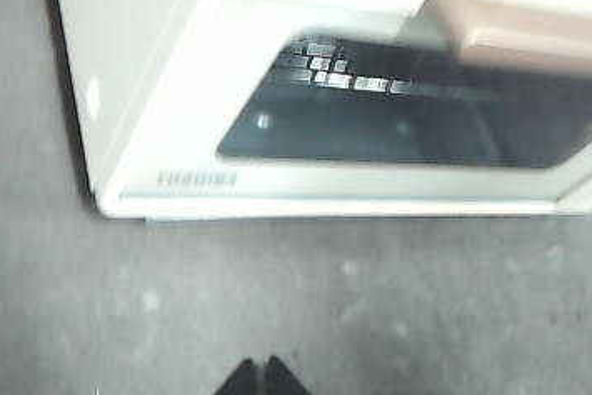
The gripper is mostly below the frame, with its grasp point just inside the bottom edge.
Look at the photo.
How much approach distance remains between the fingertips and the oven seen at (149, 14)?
7.4in
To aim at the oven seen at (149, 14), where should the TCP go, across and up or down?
1.7in left; 1.4in up
